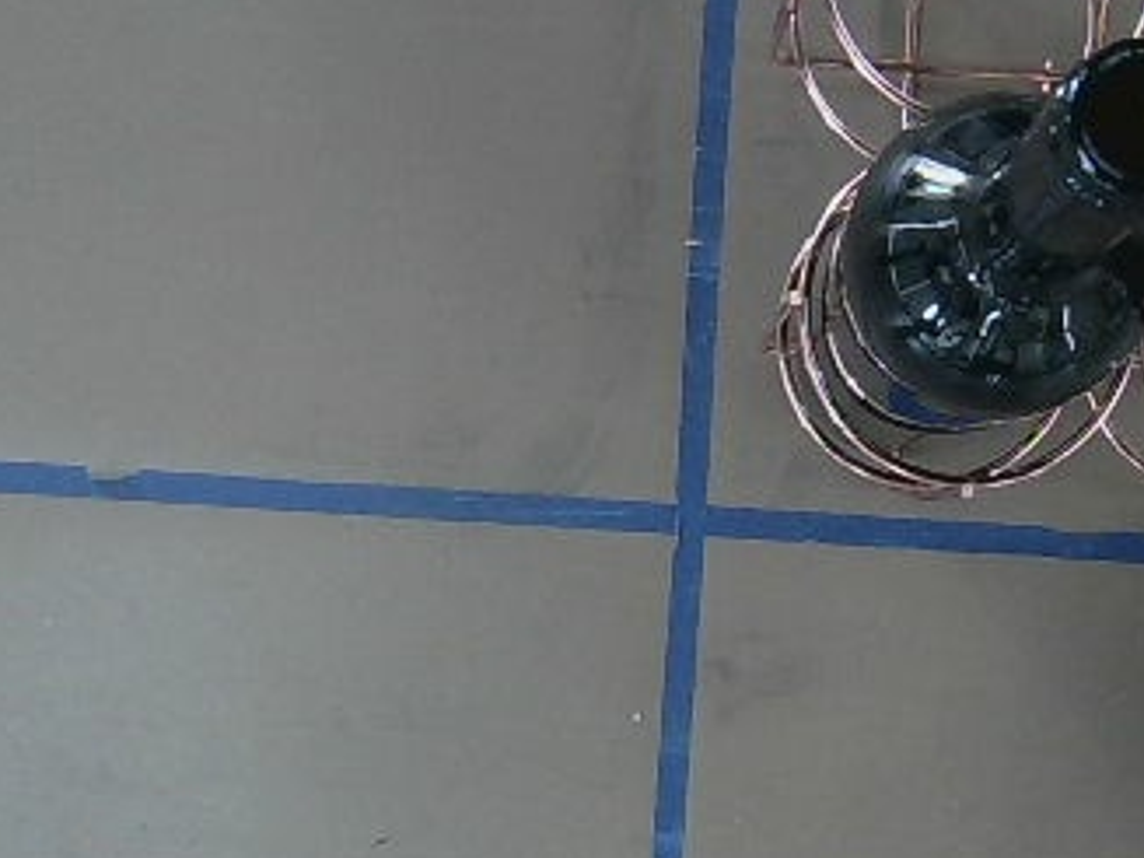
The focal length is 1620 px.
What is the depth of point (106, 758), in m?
0.516
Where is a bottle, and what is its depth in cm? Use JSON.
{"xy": [1005, 225], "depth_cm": 32.3}
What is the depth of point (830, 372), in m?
0.496
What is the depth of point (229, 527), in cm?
51.2
